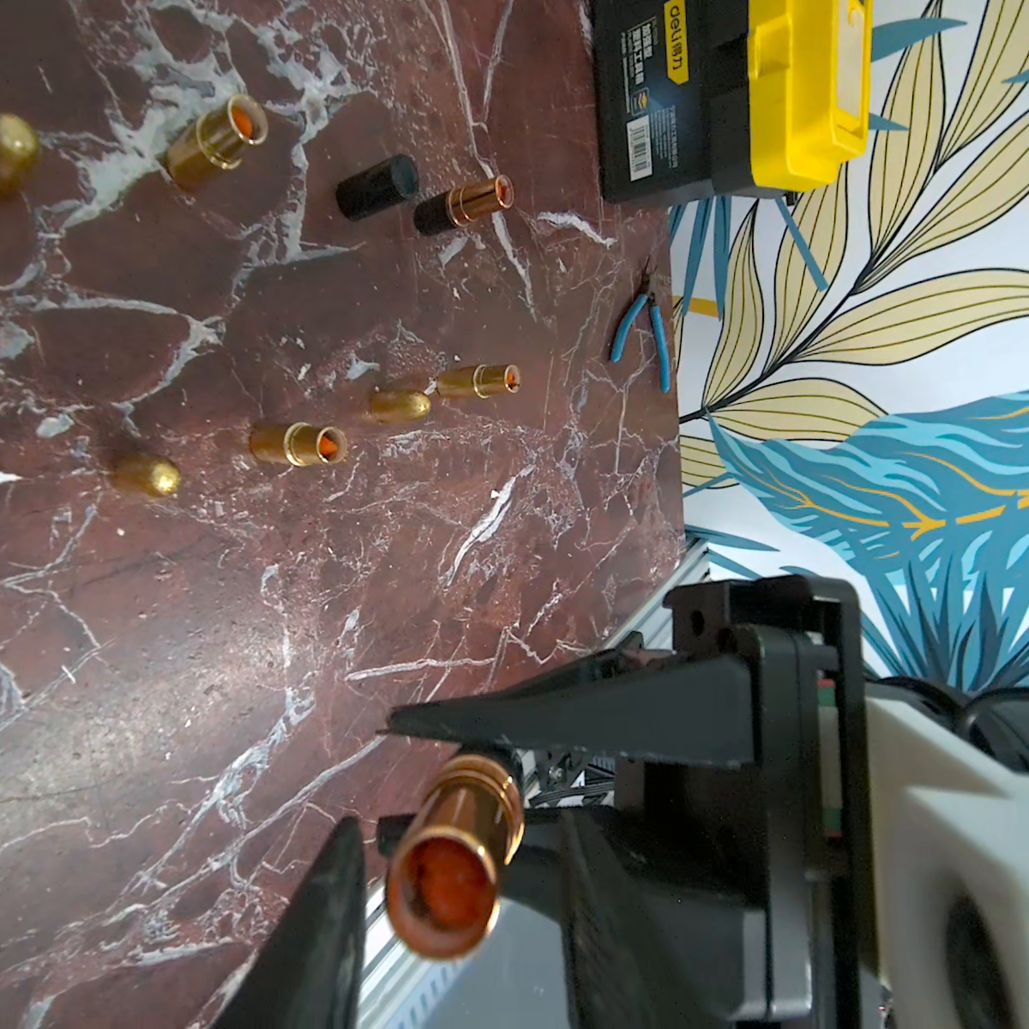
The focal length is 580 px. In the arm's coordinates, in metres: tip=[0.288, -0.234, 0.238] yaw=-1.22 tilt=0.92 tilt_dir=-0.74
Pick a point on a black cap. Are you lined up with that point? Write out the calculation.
Black cap: pixel (388, 183)
Spot straight below the gripper: (464, 838)
Error right in the picture ≈ 0.142 m, ignoring height (the point only appears left of the landing spot because of the viewpoint)
Error up in the picture ≈ 0.189 m
Picture right, in the arm's axes = (cos(yaw), sin(yaw)) = (cos(-1.22), sin(-1.22)) = (0.344, -0.939)
Picture up, in the arm's axes = (-sin(yaw), cos(yaw)) = (0.939, 0.344)
Move = error right * picture right + error up * picture up = 0.142 * (0.344, -0.939) + 0.189 * (0.939, 0.344) = (0.226, -0.068) m
New position = tip + move = (0.288, -0.234) + (0.226, -0.068) = (0.514, -0.302) m
Length of the move = sqrt(0.226^2 + (-0.068)^2) = 0.236 m
Lined up (within 0.02 m)? 0.236 >= 0.02, so no
